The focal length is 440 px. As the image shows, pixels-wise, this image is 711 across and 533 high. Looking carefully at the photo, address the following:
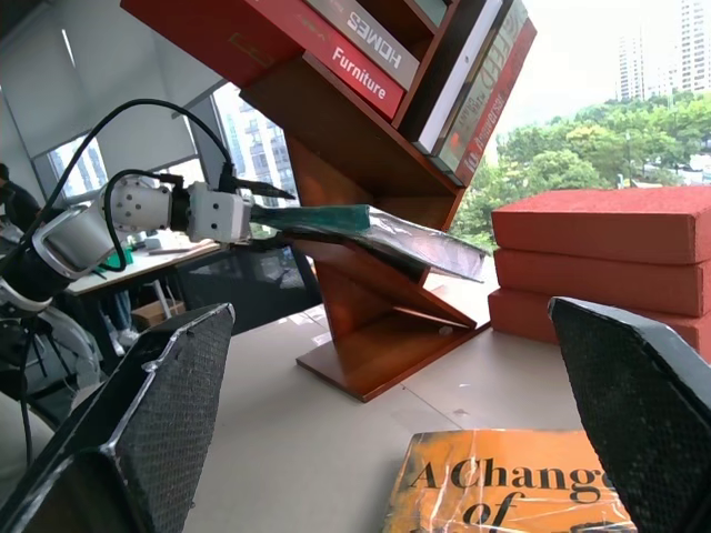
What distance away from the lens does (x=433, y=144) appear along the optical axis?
457 millimetres

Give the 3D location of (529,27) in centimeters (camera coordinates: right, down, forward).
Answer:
(20.0, -26.7, 48.3)

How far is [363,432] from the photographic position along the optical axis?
1.386 ft

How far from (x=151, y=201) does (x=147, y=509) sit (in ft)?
1.352

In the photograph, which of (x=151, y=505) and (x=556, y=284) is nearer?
(x=151, y=505)

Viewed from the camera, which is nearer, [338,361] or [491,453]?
[491,453]

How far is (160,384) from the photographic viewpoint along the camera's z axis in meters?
0.067

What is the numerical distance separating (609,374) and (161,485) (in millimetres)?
78

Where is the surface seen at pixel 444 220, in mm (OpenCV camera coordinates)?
(111, -53, 512)

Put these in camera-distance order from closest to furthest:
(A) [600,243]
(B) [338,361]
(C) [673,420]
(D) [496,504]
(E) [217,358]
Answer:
(C) [673,420] → (E) [217,358] → (D) [496,504] → (A) [600,243] → (B) [338,361]

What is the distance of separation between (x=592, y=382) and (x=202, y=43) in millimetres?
432

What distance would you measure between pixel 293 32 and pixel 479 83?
0.693 ft

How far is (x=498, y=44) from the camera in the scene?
0.462m

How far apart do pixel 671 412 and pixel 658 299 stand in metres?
0.416

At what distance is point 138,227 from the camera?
0.428 meters

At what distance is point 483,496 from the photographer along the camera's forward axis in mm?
276

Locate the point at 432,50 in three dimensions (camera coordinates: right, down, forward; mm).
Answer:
(84, -218, 440)

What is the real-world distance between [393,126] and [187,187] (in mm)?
217

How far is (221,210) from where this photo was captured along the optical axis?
1.410ft

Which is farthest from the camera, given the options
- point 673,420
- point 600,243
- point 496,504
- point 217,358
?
point 600,243

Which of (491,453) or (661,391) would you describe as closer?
(661,391)

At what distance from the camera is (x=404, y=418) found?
0.428 metres

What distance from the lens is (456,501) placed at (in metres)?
0.278
